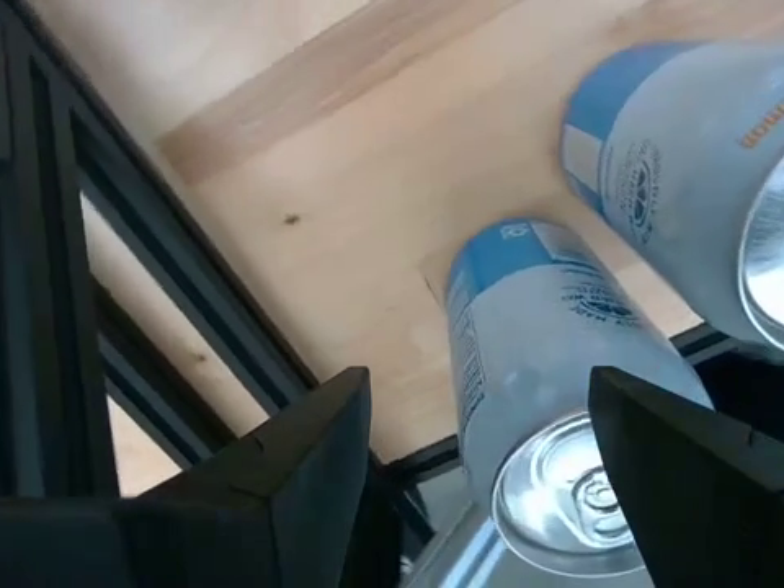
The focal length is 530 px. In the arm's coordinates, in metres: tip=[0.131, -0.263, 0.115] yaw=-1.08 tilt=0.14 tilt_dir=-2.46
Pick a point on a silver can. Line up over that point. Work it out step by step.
Silver can: at (547, 441)
Spot straight below the gripper: (445, 200)
Offset right in the picture ~ 0.017 m
Offset up in the picture ~ -0.018 m
Picture right, in the arm's axes = (cos(yaw), sin(yaw)) = (cos(-1.08), sin(-1.08)) = (0.471, -0.882)
Picture up, in the arm's axes = (-sin(yaw), cos(yaw)) = (0.882, 0.471)
Move = offset right * picture right + offset up * picture up = 0.017 * (0.471, -0.882) + (-0.018) * (0.882, 0.471) = (-0.008, -0.023) m
New position = tip + move = (0.131, -0.263) + (-0.008, -0.023) = (0.123, -0.286) m
Distance to move = sqrt((-0.008)**2 + (-0.023)**2) = 0.024 m
Lined up before the move (within 0.02 m)? 0.024 >= 0.02, so no
